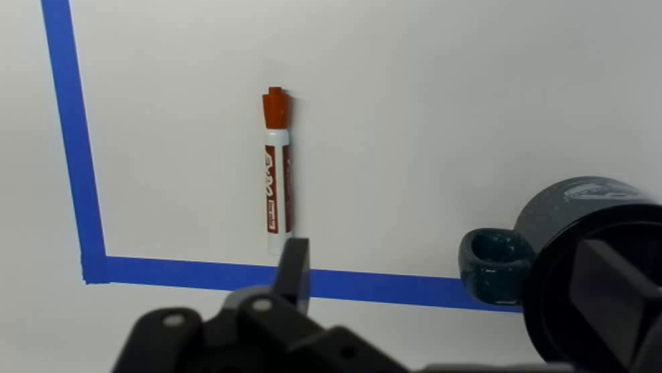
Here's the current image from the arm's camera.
Camera-to-spot at pixel column 512, row 309 range?
(A) 351 mm
(B) 177 mm
=> A
Work out how far the spot at pixel column 593, row 118 is from the camera's viewpoint.
(A) 171 mm
(B) 308 mm
(C) 553 mm
=> B
What's the length of the vector from the spot at pixel column 512, row 309 to the marker located at column 276, row 172?
(A) 375 mm
(B) 711 mm
(C) 1349 mm
(D) 198 mm
=> D
quick q: the spot at pixel column 410, row 145 farther from cam than the spot at pixel column 82, row 184?
(A) Yes
(B) No
=> B
